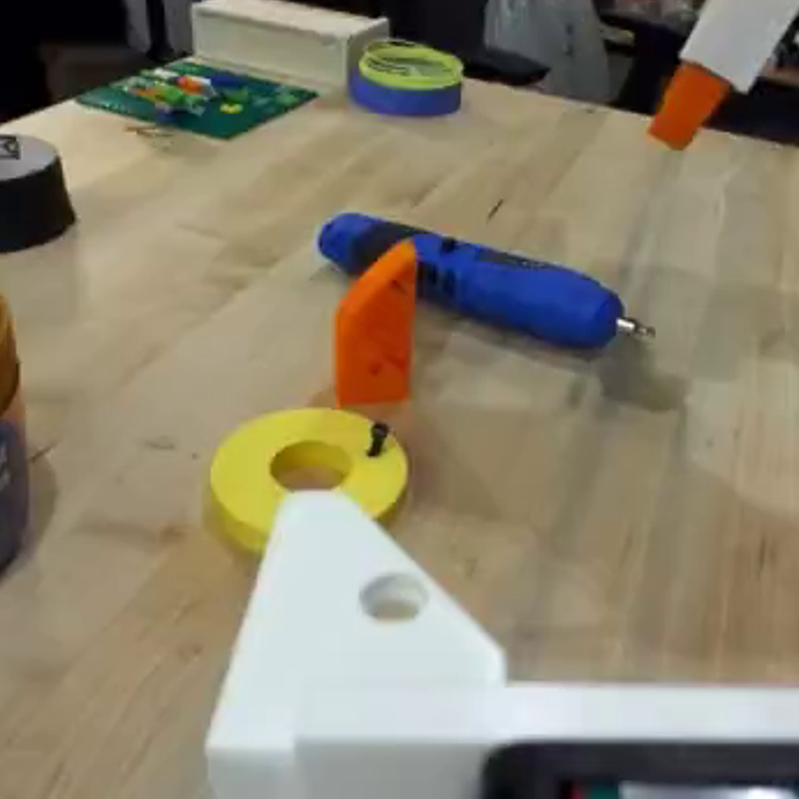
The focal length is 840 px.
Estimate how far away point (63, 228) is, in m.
0.576
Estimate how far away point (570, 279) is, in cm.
50.8
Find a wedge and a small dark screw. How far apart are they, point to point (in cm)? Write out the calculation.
Wedge: pixel (378, 316), depth ≈ 42.7 cm
Small dark screw: pixel (378, 438), depth ≈ 39.6 cm
Gap across the image ≈ 6.1 cm
Depth gap = 42.7 - 39.6 = 3.1 cm
Total distance = √(gap across the image² + depth gap²) = √(6.1² + 3.1²) = 6.8 cm
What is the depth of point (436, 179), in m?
0.725
